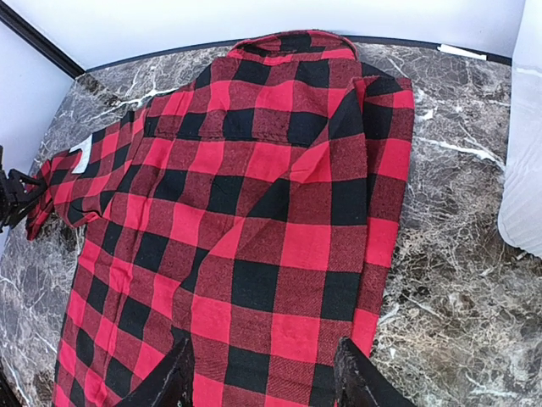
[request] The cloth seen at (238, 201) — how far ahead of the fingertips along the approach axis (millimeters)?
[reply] 189mm
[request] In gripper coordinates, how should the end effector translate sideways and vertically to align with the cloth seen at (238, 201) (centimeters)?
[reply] left: 2.5cm, down: 3.0cm
